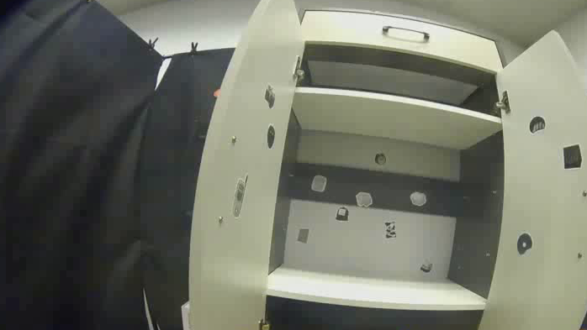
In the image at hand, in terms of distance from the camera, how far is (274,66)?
1.352ft

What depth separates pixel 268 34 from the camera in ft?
1.197

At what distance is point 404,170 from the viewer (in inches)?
29.15

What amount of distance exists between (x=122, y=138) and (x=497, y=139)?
4.001ft

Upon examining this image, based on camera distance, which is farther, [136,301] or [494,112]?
[136,301]

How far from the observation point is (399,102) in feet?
1.730

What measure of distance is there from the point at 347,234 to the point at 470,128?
1.527 ft

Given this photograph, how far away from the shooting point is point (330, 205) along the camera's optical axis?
0.744 meters

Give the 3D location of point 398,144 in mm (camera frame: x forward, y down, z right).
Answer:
(767, -81, 311)

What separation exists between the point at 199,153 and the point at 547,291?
1150mm

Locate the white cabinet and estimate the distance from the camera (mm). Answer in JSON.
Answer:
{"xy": [380, 289], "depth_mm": 492}

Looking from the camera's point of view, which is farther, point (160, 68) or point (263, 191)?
point (160, 68)

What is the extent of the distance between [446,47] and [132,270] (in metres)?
1.307

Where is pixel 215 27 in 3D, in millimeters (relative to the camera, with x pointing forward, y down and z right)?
(1320, -921, -463)

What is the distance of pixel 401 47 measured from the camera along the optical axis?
55.0 centimetres

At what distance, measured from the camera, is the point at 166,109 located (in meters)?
1.115

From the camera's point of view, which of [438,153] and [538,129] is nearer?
[538,129]

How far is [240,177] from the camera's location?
332mm
